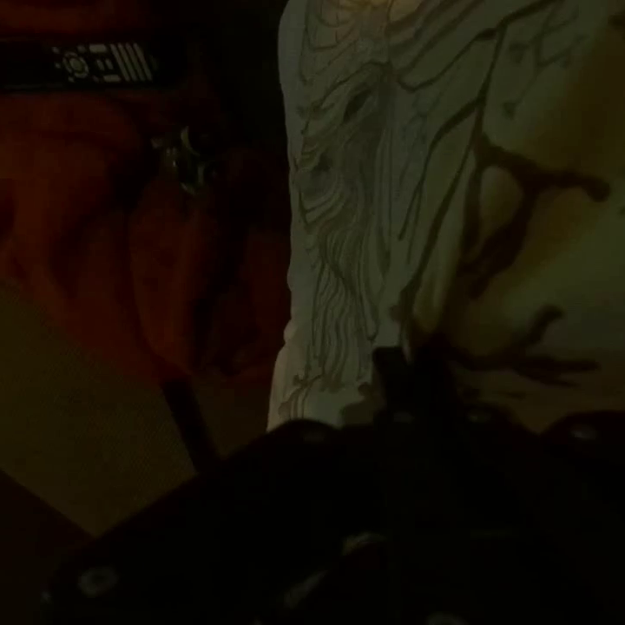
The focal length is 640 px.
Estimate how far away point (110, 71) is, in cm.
61.5
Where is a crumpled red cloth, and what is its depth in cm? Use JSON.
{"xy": [82, 217], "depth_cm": 66.9}
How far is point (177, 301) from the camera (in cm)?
63.4
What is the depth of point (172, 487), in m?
0.760
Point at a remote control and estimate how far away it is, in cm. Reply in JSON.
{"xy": [82, 64], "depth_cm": 61.7}
